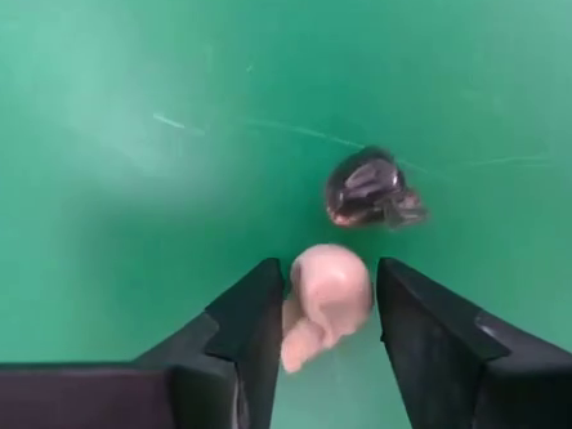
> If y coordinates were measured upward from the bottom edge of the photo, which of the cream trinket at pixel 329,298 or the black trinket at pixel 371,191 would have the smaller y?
the cream trinket
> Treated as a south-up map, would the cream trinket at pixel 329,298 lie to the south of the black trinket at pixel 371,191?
no
